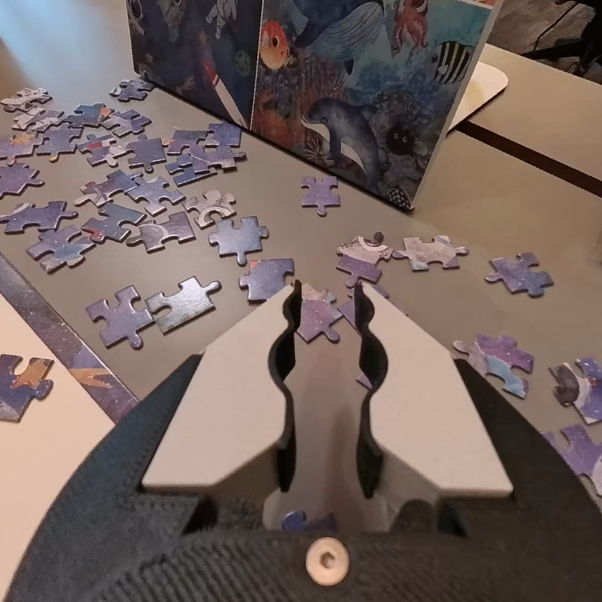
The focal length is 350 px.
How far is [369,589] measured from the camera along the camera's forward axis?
0.045 metres

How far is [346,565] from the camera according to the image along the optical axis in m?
0.048

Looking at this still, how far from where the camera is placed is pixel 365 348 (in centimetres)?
10.5

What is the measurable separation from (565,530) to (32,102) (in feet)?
1.473

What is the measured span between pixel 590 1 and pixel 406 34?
198.1 centimetres

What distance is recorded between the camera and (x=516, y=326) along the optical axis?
19.1 centimetres

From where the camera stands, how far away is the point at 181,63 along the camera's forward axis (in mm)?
318

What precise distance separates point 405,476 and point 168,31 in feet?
1.235

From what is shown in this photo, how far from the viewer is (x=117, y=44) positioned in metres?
0.403

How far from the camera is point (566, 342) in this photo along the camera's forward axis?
18.4 cm

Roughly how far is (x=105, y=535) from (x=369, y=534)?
42mm

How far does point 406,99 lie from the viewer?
0.217 meters

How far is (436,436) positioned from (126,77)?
1.390 feet

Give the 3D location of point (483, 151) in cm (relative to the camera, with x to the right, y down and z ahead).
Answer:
(15.4, -12.2, 28.5)

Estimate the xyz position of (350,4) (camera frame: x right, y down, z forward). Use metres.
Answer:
(0.032, -0.175, 0.217)

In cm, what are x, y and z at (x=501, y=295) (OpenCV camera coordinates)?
(12.3, -0.2, 20.4)

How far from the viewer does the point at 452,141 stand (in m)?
0.294
